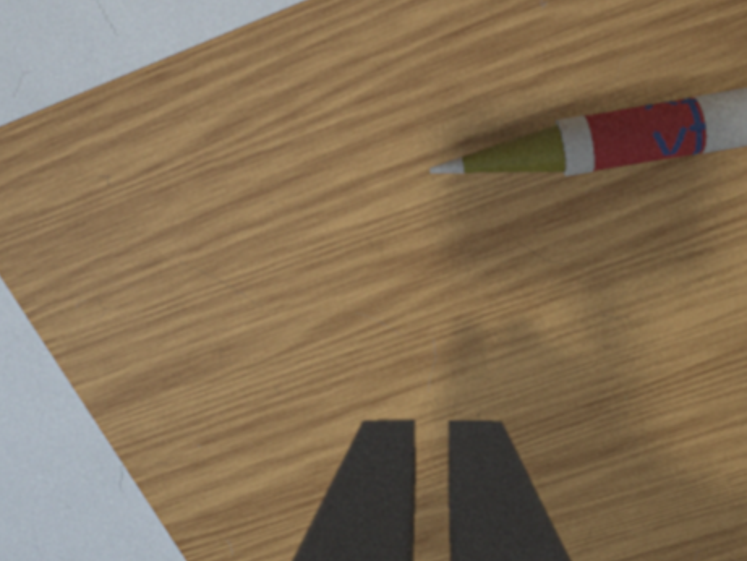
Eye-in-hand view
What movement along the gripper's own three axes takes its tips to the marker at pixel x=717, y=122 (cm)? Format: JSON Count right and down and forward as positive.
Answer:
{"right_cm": 7.2, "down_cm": -2.4, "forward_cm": 8.8}
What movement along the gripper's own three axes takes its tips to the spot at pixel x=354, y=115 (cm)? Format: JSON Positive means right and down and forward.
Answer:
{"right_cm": -2.2, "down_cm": -2.1, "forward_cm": 10.2}
